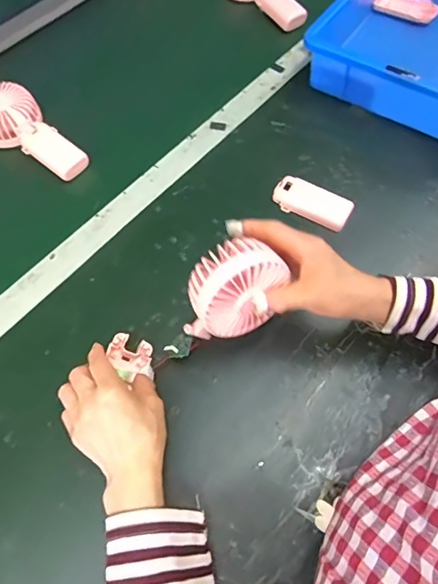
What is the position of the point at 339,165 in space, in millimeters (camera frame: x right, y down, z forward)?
(158, -166, 577)

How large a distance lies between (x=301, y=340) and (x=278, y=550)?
197 mm

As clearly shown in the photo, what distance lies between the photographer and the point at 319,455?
1.375 feet

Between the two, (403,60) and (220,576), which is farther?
(403,60)

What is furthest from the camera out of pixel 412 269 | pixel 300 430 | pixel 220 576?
pixel 412 269

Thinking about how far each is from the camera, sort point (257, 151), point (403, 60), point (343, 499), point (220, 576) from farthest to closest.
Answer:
point (403, 60) > point (257, 151) > point (220, 576) > point (343, 499)

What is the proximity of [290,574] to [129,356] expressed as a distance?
0.246 metres

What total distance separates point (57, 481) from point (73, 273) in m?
0.217

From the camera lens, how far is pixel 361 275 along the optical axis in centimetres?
38.4

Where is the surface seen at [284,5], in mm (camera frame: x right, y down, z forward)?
(106, -460, 707)

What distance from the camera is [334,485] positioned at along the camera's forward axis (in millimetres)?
405

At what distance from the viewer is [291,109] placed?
620 mm

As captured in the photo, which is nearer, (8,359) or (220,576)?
(220,576)

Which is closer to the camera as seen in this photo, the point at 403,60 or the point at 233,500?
the point at 233,500

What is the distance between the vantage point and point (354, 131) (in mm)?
599

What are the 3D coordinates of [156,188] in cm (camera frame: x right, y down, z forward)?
(-7.9, -13.0, 55.8)

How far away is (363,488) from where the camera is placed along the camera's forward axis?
32.5 centimetres

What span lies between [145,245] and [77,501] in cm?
27.5

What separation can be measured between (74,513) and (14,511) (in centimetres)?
5.2

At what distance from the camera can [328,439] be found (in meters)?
0.425

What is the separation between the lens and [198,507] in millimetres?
389

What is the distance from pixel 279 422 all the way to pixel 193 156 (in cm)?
35.4

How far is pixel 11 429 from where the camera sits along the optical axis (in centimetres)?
43.8
